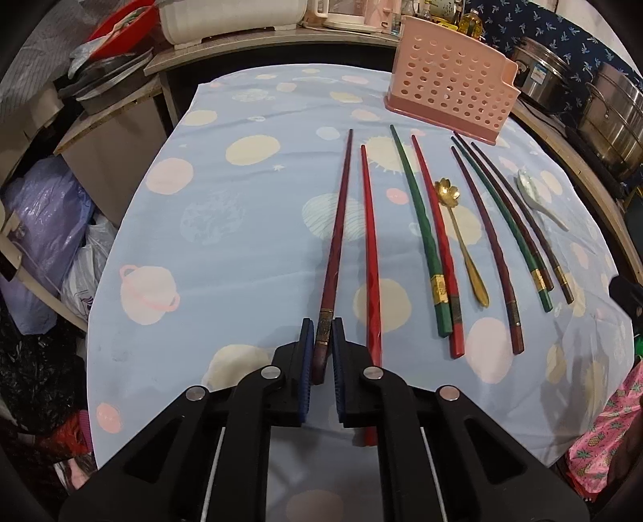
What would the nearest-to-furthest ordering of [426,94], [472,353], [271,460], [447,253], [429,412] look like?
[429,412] < [271,460] < [472,353] < [447,253] < [426,94]

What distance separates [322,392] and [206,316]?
0.254 feet

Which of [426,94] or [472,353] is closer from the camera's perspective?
[472,353]

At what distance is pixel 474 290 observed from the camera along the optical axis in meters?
0.146

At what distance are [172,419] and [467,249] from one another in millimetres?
205

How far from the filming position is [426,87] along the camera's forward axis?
0.246m

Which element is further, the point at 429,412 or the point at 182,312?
the point at 182,312

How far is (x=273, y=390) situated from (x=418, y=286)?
0.112 metres

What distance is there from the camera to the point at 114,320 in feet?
0.371

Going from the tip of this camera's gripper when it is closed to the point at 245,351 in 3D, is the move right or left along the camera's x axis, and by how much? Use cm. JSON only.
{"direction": "left", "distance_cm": 4.1}

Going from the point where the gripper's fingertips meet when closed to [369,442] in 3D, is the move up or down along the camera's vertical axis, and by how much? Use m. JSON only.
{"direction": "down", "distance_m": 0.057}

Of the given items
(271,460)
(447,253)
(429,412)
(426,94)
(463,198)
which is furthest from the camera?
(426,94)

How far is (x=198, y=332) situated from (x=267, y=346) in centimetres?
4.1

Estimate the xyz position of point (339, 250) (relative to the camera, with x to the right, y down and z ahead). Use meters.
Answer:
(0.011, -0.007, 0.159)

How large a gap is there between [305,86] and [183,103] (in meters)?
0.395

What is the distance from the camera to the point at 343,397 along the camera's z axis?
72 mm

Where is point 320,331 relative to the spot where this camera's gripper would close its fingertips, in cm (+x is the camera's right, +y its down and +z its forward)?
(0.0, 0.3, -0.2)

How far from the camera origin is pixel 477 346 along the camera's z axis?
0.129 meters

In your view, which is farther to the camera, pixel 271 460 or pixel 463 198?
pixel 463 198

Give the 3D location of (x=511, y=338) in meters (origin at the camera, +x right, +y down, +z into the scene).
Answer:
(0.135, 0.055, 0.132)

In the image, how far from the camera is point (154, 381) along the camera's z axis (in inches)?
4.13

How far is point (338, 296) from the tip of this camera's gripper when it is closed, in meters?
0.021

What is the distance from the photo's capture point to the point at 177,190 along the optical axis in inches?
7.00

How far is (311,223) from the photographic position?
16.9 cm

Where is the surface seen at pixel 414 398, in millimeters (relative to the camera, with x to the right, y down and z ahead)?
(32, 47, 71)

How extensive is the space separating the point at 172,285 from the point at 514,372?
0.236 m

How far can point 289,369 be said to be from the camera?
8.5 cm
